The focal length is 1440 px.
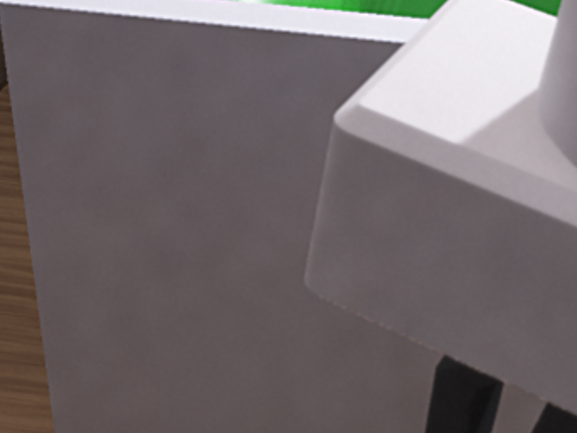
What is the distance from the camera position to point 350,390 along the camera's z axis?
0.430m

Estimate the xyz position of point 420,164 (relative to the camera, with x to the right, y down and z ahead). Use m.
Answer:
(0.021, -0.008, 0.234)

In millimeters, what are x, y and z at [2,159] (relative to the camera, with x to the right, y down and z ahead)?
(-130, -26, 652)

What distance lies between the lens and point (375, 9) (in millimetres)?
547

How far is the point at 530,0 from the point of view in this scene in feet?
1.653

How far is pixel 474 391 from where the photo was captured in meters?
0.277

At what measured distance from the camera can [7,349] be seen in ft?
1.852

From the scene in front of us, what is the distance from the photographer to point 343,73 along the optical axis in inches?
13.93

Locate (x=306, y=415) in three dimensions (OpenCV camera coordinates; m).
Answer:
(0.005, 0.061, 0.441)

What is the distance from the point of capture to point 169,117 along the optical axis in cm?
37.1

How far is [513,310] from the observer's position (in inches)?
9.46

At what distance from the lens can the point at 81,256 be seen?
41.0 cm
